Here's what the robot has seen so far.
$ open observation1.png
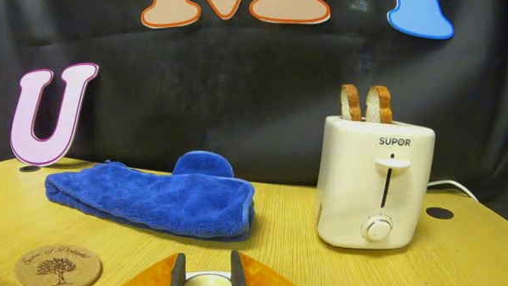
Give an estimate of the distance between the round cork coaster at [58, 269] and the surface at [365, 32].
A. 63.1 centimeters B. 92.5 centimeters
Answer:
A.
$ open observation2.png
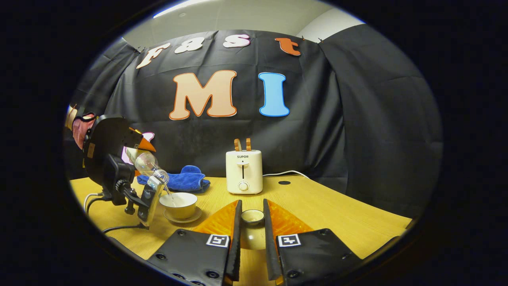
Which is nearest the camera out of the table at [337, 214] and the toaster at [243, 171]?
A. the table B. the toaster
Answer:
A.
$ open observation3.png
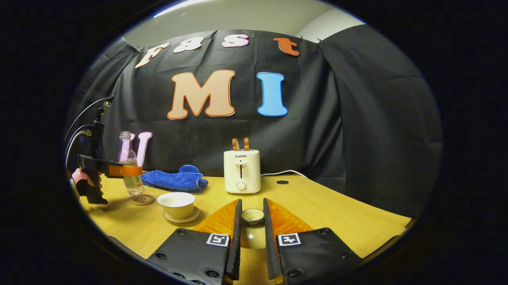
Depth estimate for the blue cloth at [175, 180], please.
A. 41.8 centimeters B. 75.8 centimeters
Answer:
A.
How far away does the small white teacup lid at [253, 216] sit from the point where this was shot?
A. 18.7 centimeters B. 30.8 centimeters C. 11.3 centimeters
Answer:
C.
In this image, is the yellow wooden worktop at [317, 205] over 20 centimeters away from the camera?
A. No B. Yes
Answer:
B.
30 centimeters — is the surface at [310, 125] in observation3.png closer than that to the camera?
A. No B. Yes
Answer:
A.
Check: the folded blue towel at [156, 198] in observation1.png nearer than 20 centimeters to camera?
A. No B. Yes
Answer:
A.
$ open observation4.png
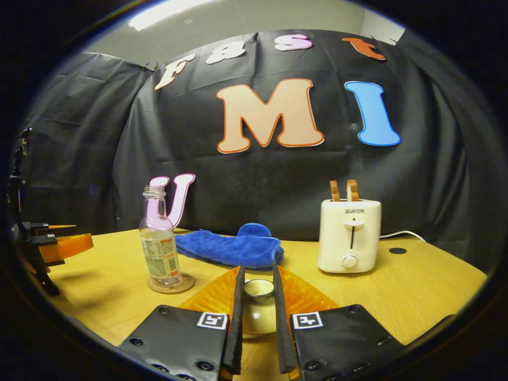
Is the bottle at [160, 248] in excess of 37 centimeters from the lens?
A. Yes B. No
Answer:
B.
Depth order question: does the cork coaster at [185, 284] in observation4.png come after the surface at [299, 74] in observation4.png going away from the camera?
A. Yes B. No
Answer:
B.
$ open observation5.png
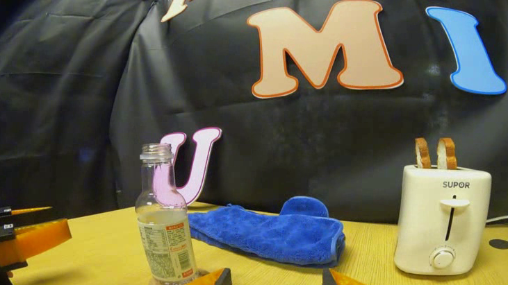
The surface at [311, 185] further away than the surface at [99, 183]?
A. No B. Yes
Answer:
A.
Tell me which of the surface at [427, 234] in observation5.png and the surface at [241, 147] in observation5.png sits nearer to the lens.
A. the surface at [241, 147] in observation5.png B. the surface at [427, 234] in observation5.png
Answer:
B.
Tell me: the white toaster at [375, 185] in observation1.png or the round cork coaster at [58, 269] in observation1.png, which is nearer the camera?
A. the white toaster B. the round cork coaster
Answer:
B.
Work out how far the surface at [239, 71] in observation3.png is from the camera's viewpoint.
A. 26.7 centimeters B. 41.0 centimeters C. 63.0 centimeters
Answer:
C.
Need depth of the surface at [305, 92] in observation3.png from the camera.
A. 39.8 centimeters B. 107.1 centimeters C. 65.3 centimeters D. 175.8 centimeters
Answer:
C.
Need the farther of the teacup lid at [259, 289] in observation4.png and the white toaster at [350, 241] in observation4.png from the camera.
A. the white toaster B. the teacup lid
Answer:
A.
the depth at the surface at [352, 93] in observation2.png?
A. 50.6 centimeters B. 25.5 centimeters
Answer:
A.
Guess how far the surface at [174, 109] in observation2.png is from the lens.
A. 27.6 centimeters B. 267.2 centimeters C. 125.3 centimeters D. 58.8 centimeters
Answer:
D.
